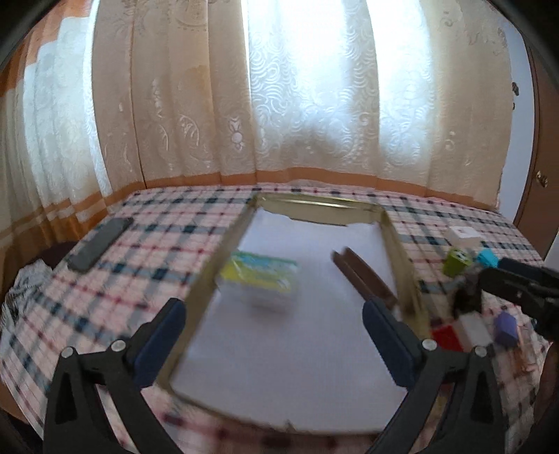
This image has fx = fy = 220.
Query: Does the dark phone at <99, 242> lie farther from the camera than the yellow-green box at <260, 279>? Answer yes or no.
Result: Yes.
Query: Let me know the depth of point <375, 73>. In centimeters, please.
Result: 29.1 centimeters.
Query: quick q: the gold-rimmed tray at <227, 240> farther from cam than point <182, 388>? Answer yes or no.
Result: Yes.
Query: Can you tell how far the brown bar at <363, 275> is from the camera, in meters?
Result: 0.219 meters.
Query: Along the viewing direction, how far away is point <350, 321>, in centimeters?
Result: 18.9 centimeters.
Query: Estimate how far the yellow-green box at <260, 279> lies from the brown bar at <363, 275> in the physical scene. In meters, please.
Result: 0.113 meters.
